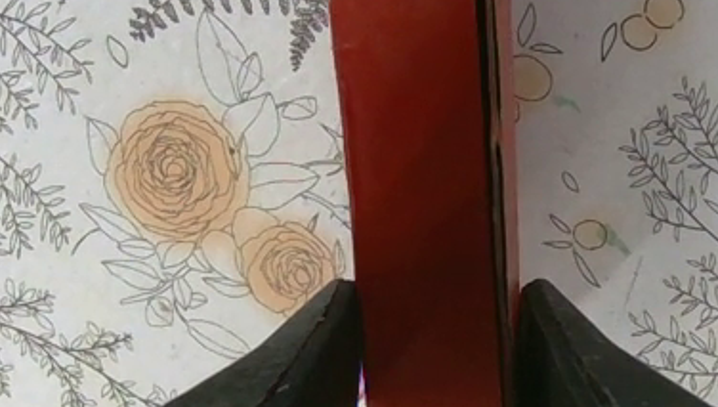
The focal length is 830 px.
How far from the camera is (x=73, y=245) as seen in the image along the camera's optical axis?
24.5 cm

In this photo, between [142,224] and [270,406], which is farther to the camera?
[142,224]

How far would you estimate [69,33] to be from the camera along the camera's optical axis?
232mm

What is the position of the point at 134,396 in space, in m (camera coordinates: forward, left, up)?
(0.251, 0.065, -0.057)

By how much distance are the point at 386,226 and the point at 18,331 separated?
16.6 cm

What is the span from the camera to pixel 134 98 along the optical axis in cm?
23.1

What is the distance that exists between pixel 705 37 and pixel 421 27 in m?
0.10

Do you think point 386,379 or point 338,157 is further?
point 338,157

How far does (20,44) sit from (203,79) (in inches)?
2.12

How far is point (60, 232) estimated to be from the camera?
24.5 cm

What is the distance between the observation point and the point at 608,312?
0.21 meters

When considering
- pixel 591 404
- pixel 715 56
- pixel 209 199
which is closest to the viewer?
pixel 591 404

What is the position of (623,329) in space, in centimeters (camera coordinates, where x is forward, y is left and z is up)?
(21.1, -6.9, -3.3)

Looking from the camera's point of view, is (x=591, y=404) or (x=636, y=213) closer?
(x=591, y=404)

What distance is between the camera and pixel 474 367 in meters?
0.13

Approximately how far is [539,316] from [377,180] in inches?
1.32

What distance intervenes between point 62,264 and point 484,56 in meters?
0.17

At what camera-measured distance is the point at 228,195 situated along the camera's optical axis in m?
0.23

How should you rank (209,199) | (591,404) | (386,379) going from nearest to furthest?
(591,404), (386,379), (209,199)

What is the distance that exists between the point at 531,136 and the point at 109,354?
0.14 meters

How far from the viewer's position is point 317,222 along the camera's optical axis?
0.740ft

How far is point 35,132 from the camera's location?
0.790 feet

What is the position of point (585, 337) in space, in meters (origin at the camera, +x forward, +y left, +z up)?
(0.107, -0.030, -0.018)
